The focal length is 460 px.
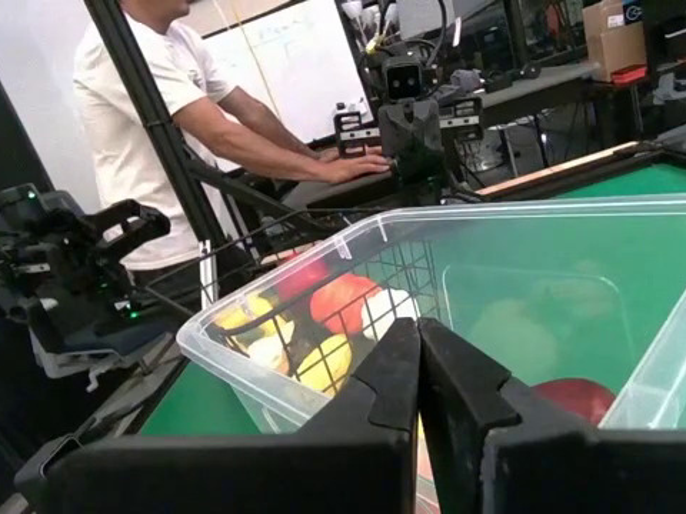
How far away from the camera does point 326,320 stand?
34.3cm

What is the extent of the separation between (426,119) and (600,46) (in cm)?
219.2

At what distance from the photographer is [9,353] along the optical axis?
235.3 cm

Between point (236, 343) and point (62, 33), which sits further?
point (62, 33)

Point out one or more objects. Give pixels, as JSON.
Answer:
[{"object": "person", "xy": [185, 100]}]

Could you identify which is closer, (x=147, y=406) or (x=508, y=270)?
(x=508, y=270)

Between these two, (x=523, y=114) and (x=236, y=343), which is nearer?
(x=236, y=343)

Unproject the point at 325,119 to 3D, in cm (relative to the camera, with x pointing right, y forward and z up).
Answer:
(-12.6, 346.4, 102.0)

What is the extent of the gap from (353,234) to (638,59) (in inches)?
95.55

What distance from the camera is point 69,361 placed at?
224.4cm

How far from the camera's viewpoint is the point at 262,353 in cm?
30.9

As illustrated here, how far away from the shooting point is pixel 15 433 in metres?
2.30

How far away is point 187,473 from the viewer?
37 mm

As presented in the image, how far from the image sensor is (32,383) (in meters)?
2.42

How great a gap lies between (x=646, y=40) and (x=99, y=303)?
2.45 metres

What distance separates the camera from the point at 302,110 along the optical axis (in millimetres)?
3496

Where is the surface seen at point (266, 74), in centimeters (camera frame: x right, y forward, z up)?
(-55.7, 347.6, 134.3)

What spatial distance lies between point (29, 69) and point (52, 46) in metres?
0.24
